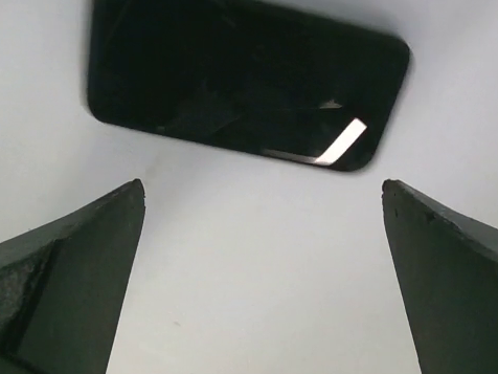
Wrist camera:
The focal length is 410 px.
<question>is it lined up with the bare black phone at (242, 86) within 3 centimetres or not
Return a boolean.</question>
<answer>true</answer>
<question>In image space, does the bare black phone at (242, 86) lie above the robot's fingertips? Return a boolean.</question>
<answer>true</answer>
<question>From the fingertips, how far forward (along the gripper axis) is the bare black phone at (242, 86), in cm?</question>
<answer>6.6 centimetres</answer>
